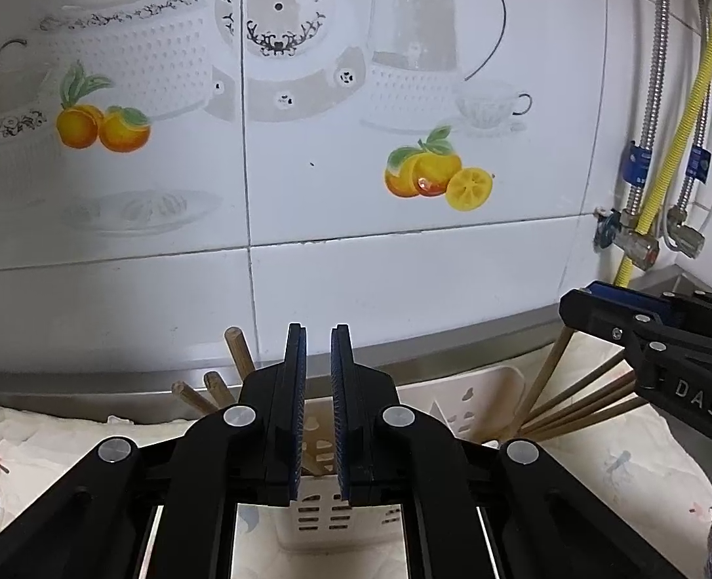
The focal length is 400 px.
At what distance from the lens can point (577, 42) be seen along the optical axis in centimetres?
27.1

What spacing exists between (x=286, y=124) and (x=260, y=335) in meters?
0.170

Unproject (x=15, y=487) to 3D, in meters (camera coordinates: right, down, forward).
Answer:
(-0.311, 0.207, 0.247)

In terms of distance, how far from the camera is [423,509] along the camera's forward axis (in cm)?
5.7

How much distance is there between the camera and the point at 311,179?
0.880ft

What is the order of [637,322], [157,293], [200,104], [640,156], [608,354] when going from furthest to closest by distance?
[608,354] → [640,156] → [157,293] → [200,104] → [637,322]

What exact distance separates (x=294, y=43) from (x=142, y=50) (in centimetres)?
9.6

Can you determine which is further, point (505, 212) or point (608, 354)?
point (608, 354)

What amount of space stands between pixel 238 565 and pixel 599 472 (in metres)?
0.370

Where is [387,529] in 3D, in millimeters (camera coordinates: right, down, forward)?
(30, 196, 287)

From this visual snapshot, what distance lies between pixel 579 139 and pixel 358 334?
0.279 metres

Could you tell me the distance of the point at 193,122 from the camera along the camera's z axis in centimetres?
22.2

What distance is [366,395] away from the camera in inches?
3.59

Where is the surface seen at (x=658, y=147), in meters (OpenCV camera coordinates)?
(0.373, -0.152, 0.366)

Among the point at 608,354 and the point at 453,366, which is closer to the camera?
the point at 453,366

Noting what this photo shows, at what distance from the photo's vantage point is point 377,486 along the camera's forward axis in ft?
0.229

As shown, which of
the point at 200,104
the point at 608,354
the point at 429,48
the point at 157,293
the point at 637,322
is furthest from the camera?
the point at 608,354

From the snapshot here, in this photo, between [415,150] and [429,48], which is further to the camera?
[415,150]

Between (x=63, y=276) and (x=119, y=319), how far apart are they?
0.057 m

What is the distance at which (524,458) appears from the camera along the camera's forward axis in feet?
0.219

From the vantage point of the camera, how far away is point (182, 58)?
0.198m

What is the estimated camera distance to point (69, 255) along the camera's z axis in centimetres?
23.7

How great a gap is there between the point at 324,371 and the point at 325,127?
0.198 metres
